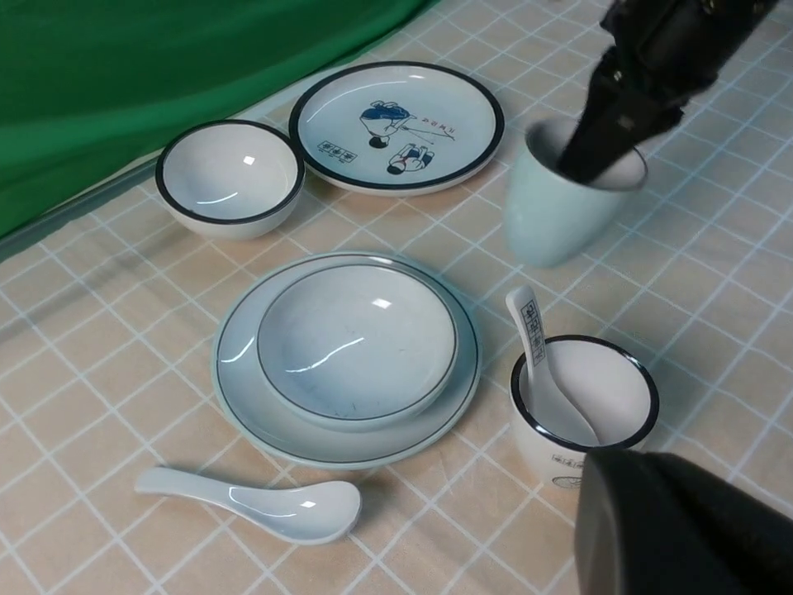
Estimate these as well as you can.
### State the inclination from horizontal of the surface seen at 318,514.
29°

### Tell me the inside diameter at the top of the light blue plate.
0.162 meters

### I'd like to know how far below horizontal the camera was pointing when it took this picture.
48°

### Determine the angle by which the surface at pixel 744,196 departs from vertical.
90°

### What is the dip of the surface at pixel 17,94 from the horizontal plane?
88°

